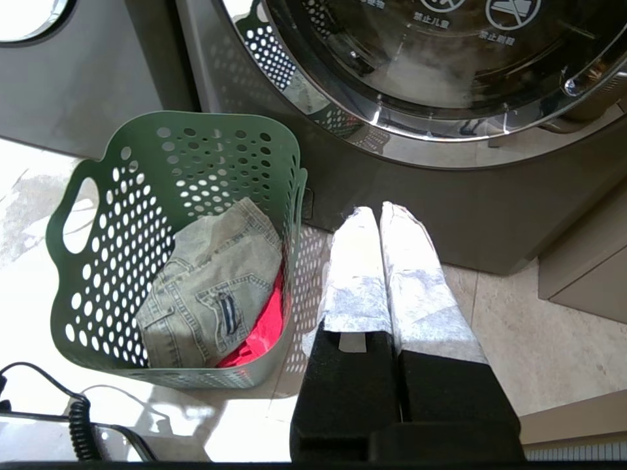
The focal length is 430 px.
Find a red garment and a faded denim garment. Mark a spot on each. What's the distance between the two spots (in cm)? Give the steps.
Red garment: at (267, 330), depth: about 68.8 cm
Faded denim garment: at (198, 314), depth: about 64.1 cm
Gap across the image: about 10.2 cm
Depth gap = 68.8 - 64.1 = 4.7 cm
Straight-line distance = sqrt(gap across the image^2 + depth gap^2) = sqrt(10.2^2 + 4.7^2) = 11.2 cm
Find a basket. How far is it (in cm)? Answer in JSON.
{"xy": [189, 160], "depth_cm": 71.1}
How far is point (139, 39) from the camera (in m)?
0.633
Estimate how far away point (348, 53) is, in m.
0.532
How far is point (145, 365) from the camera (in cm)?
65.7
